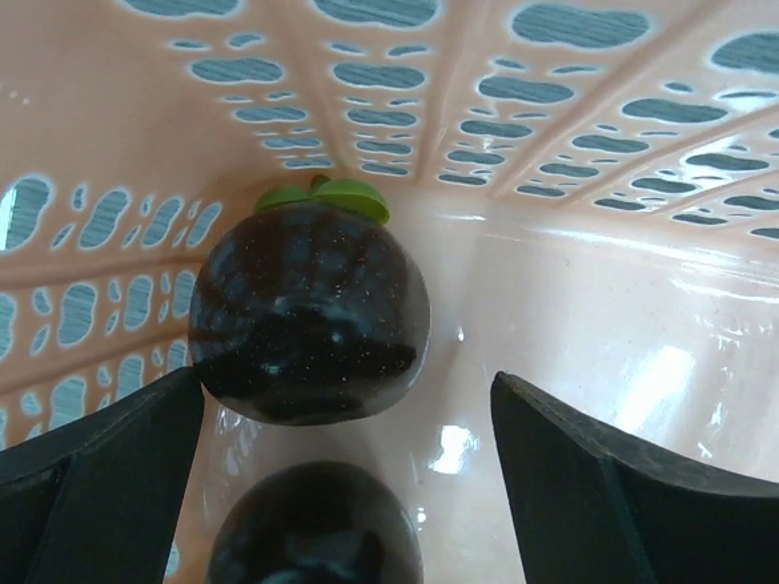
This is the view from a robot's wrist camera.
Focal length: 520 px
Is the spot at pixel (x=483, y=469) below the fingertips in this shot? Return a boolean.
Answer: True
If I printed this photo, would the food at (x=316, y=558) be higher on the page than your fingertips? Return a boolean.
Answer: False
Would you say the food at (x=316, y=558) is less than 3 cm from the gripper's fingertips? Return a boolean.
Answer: False
